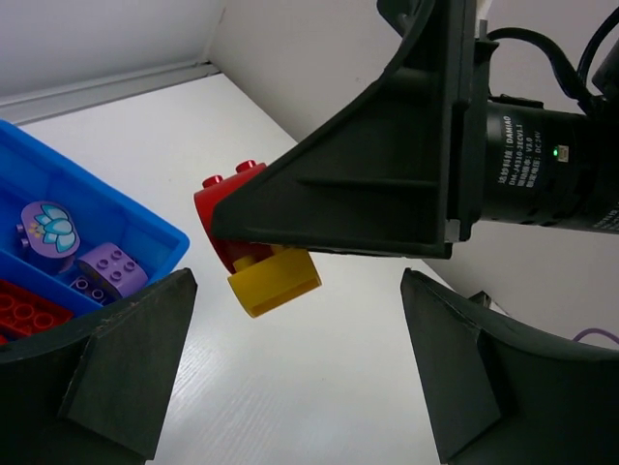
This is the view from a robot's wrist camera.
> To grab the glossy red plastic studded brick @ (26, 315), should the gripper move toward the left or right side of the image? Answer in JSON.
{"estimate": "left"}
> The purple brick @ (108, 266) sits toward which compass direction, west or east, if this photo was taken with the camera level and looking south? Answer in JSON.
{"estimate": "east"}
